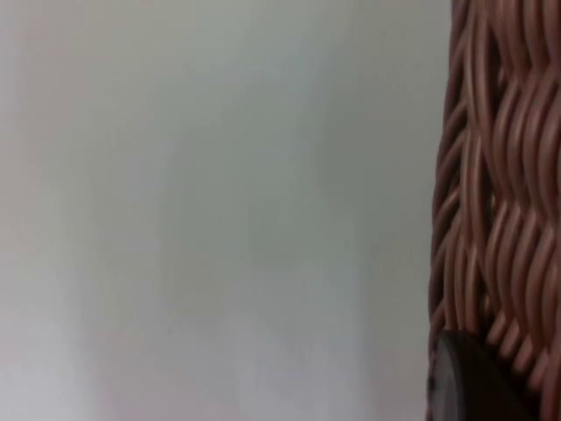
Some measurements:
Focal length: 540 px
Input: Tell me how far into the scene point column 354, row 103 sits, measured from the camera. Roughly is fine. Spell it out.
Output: Ten inches.
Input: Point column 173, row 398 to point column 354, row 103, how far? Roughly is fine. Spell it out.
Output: Six inches.
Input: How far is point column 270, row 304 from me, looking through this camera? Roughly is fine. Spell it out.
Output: Nine inches.
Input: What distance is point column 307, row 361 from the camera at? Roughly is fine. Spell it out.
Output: Ten inches.
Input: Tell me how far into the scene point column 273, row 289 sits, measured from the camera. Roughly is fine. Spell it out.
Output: Nine inches.
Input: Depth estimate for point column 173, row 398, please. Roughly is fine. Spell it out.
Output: Eight inches.
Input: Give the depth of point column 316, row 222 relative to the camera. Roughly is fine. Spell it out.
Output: Ten inches.
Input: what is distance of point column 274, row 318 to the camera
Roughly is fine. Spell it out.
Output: Nine inches.
